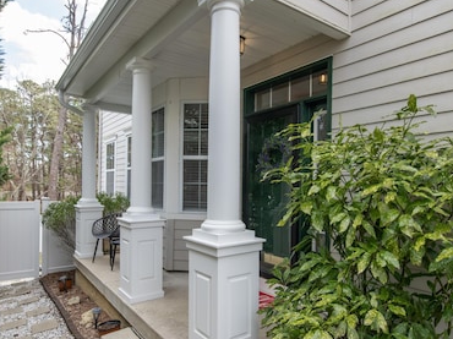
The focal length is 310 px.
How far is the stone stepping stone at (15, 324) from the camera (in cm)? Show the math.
Endpoints: (0, 328), (27, 321)
Actual size ~ 33.8 cm
Size in the image = sqrt((27 - 0)**2 + (328 - 321)**2) = 28 px
Distance from the camera = focal length * actual size / size in the image = 310 * 33.8 / 28 = 374.2 cm
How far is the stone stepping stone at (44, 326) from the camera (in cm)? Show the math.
Endpoints: (30, 329), (57, 322)
Actual size ~ 32.1 cm
Size in the image = sqrt((57 - 30)**2 + (329 - 322)**2) = 28 px
Distance from the camera = focal length * actual size / size in the image = 310 * 32.1 / 28 = 355.4 cm
